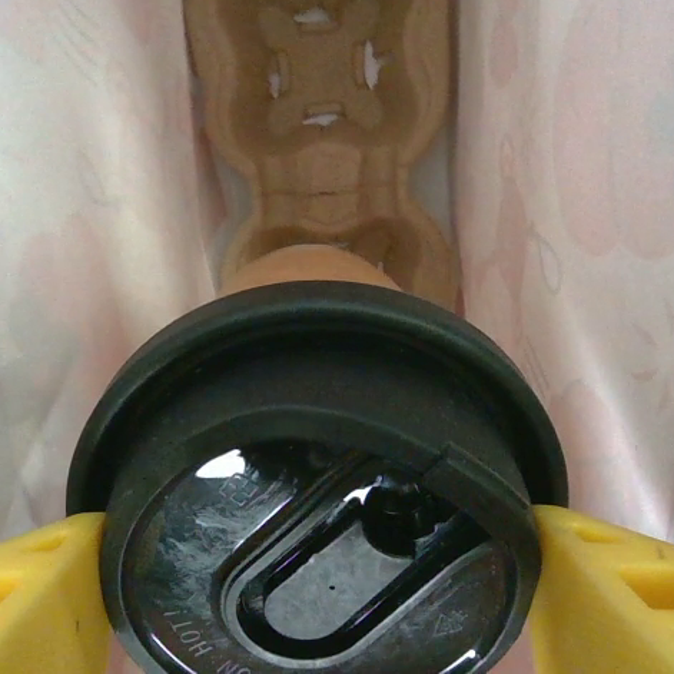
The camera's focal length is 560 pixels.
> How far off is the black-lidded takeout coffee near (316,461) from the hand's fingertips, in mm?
24 millimetres in a straight line.
